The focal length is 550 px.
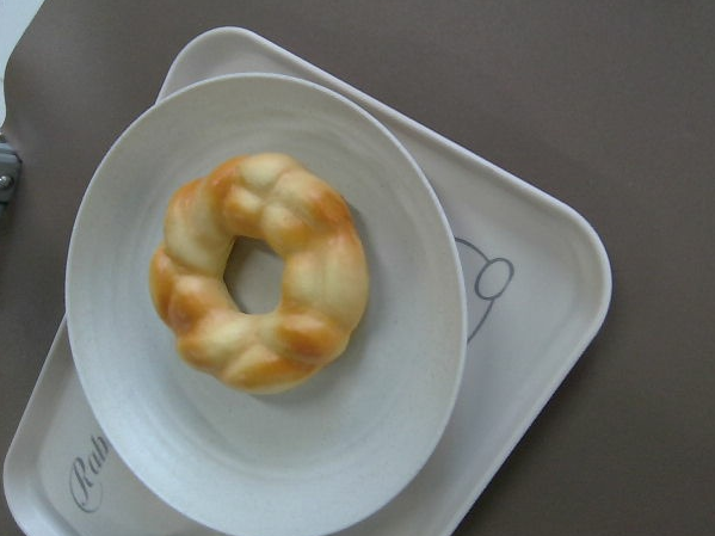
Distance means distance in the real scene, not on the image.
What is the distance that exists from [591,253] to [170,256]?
0.594ft

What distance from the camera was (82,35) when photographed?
0.30 m

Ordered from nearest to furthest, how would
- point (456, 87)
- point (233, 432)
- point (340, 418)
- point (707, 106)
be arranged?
1. point (707, 106)
2. point (456, 87)
3. point (340, 418)
4. point (233, 432)

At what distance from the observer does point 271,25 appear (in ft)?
0.83

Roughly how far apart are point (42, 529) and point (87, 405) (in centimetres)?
8.2

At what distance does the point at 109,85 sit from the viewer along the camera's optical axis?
0.964 feet

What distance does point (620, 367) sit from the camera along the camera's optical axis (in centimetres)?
20.6

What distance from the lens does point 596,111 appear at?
204 millimetres

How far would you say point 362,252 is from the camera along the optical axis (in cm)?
23.4

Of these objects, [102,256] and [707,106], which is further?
[102,256]

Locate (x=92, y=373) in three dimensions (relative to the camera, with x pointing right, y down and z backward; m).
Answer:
(-0.135, 0.054, -0.283)

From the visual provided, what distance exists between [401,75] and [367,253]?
76mm

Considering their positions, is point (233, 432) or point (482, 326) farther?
point (233, 432)

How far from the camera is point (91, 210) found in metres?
0.27

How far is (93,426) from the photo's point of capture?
30.9cm

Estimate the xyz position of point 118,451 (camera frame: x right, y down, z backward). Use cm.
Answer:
(-11.8, 9.1, -27.4)

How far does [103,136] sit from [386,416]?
0.21 metres

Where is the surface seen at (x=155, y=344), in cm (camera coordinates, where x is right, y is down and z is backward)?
(-10.4, 4.0, -28.7)

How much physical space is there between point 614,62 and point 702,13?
31 mm

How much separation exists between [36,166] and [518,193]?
27.1 centimetres

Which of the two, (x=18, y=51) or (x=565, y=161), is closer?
(x=565, y=161)

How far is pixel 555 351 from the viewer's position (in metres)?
0.21

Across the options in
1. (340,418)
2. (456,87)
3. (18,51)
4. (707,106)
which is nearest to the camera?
(707,106)
